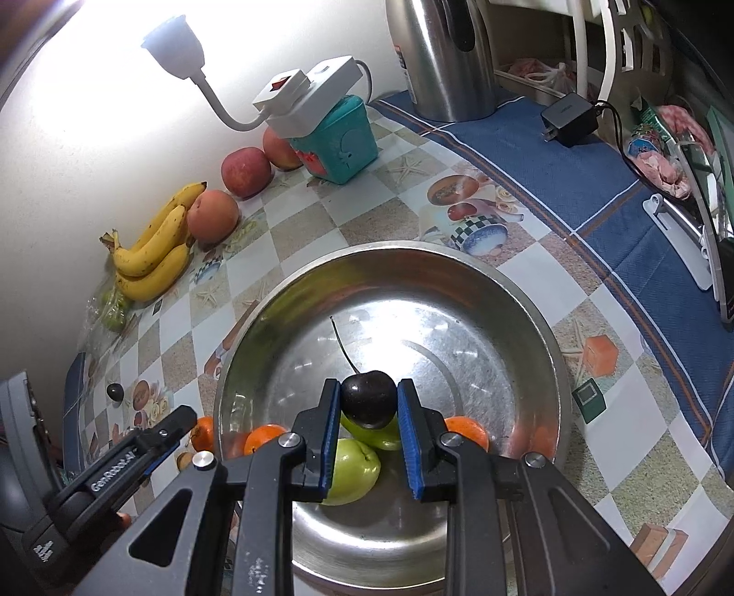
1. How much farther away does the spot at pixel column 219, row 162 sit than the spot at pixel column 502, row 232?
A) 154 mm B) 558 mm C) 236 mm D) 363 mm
A
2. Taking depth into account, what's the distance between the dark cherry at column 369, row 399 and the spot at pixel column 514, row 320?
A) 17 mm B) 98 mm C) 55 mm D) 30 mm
B
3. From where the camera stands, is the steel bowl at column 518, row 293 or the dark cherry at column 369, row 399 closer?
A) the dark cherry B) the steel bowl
A
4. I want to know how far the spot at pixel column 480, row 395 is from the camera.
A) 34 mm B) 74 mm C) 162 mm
C
